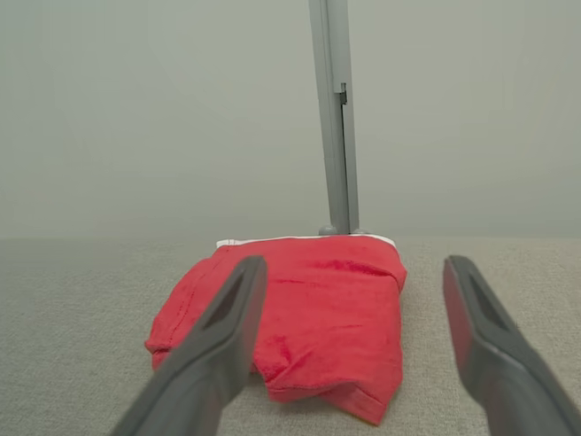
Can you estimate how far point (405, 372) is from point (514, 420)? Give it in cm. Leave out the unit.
21.4
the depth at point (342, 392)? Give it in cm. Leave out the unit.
23.6
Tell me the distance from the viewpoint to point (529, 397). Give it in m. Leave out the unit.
0.065
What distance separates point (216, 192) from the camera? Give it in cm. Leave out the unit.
88.5
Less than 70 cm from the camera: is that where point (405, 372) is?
yes
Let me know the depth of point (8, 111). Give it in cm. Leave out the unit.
93.5
